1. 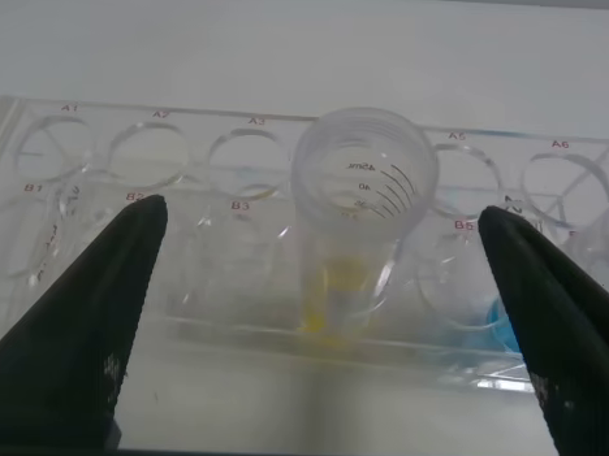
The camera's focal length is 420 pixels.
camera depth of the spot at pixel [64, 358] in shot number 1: 69mm.
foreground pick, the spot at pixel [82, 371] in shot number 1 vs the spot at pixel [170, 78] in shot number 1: The spot at pixel [82, 371] in shot number 1.
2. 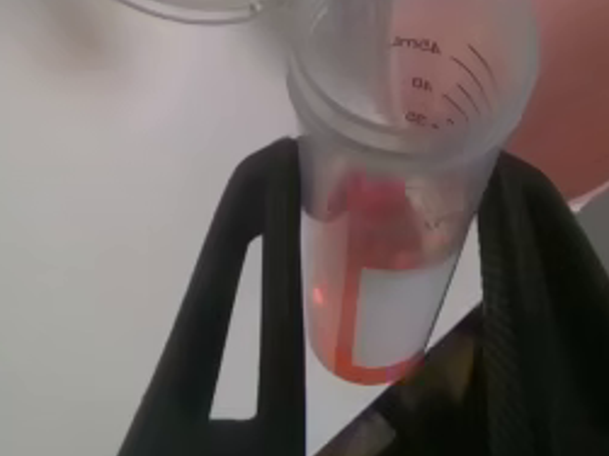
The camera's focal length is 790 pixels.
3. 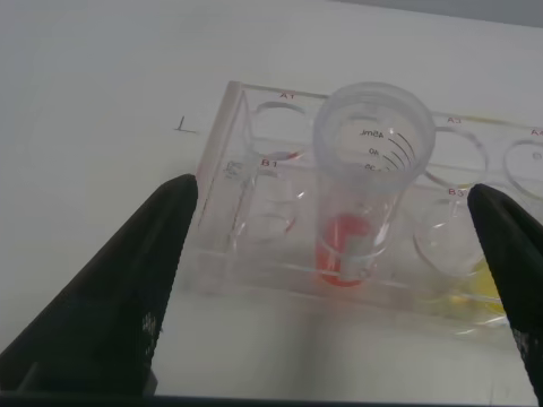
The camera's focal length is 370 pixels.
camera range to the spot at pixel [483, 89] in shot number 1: 261mm.
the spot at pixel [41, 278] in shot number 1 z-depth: 199mm.
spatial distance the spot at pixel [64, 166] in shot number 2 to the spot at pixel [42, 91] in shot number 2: 26mm.
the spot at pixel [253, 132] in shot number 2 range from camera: 281mm.
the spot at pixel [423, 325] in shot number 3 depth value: 176mm.
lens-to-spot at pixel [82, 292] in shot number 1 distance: 81mm.
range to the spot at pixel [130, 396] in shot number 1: 175mm.
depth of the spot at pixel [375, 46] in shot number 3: 276mm.
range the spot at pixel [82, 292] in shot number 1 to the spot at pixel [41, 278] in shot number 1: 145mm.
